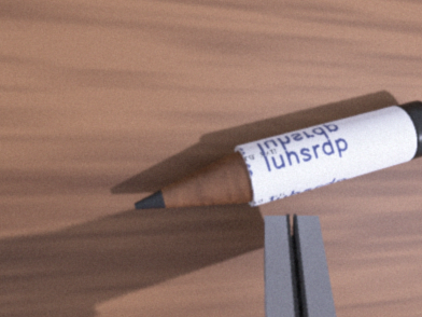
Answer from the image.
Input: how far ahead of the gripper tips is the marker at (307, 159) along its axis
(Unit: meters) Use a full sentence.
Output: Moving straight along its axis, the tool tip reaches the level of the marker at (307, 159) after 0.009m.
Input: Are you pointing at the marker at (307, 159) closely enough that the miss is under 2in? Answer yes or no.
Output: yes
